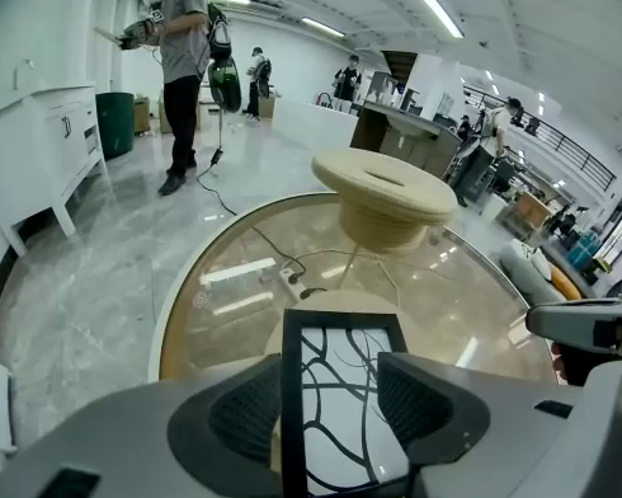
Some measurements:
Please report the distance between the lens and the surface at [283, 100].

283.7 cm

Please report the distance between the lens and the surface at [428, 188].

23.8 cm

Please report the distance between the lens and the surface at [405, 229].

23.6 cm

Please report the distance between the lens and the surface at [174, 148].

120.0 cm

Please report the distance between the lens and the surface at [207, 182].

133.1 cm

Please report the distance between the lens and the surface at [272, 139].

267.0 cm

